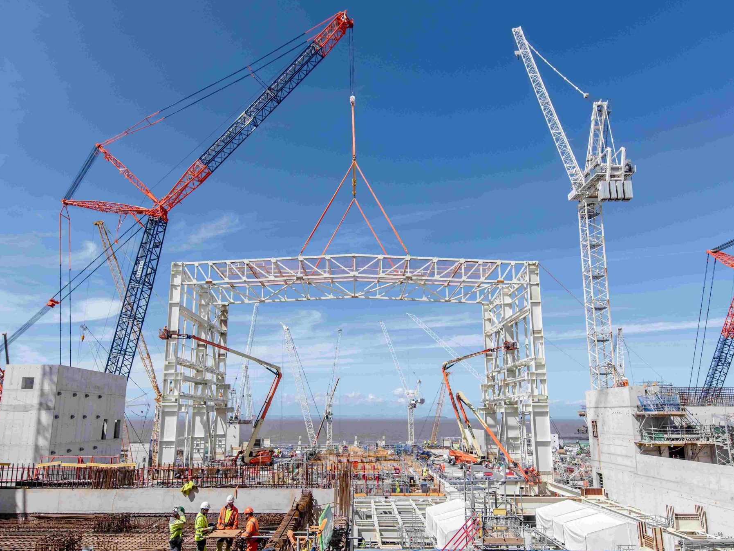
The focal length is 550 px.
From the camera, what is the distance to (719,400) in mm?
33876

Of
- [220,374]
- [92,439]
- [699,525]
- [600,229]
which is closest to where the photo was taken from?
[699,525]

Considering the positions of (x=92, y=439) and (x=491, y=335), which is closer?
(x=92, y=439)

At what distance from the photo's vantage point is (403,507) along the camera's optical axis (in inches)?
1215

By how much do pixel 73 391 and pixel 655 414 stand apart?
33.8m

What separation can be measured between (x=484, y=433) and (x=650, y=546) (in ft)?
68.9

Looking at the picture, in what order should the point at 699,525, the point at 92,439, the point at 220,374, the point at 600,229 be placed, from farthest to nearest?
the point at 600,229 → the point at 220,374 → the point at 92,439 → the point at 699,525

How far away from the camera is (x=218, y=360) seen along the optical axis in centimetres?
4015

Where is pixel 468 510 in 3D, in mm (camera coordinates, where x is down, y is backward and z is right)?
(9765, -23093, 4196)

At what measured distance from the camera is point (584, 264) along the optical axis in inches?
2143

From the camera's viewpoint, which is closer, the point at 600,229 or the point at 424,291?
the point at 424,291

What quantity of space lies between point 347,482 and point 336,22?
34.5 metres

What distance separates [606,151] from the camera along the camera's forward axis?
52.6m

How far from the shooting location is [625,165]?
167ft

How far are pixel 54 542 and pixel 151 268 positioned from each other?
36.5 meters

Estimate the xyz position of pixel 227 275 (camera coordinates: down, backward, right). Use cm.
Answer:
(4, -3676, -946)

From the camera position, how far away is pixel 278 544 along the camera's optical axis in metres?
13.7

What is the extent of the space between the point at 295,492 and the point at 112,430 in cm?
1770

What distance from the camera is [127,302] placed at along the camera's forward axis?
51.6m

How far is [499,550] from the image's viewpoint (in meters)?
20.7

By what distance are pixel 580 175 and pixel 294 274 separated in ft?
112

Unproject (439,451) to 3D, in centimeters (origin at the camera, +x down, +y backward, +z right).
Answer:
(2140, -6725, 877)

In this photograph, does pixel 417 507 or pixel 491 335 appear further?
pixel 491 335
